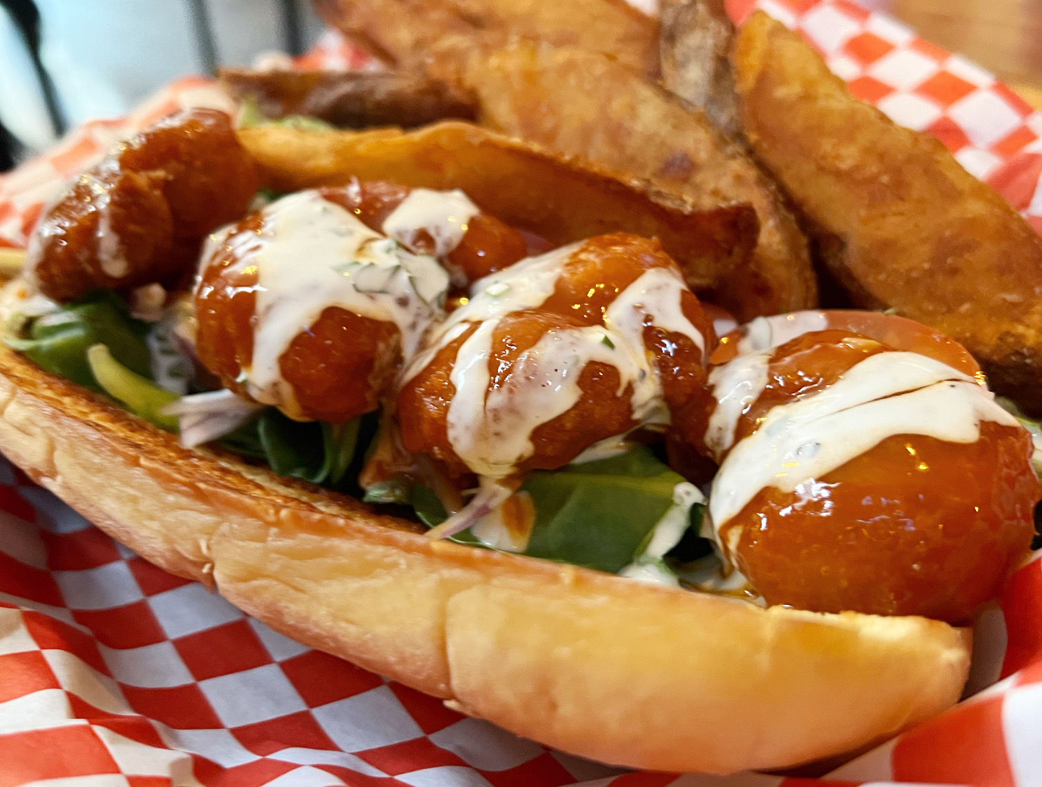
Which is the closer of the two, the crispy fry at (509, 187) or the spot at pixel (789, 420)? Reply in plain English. That would be the spot at pixel (789, 420).
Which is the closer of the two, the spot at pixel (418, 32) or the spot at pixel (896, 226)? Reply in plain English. That would be the spot at pixel (896, 226).
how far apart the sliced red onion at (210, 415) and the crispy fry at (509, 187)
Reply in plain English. Estimated: 60 mm.
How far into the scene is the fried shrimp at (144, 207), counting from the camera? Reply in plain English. 164 mm, roughly.
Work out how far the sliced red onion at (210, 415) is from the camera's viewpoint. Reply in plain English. 166 mm, roughly.
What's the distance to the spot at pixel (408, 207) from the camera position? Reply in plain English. That's 163 mm.
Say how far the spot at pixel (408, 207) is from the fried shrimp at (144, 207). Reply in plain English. That's roughly 41 mm.
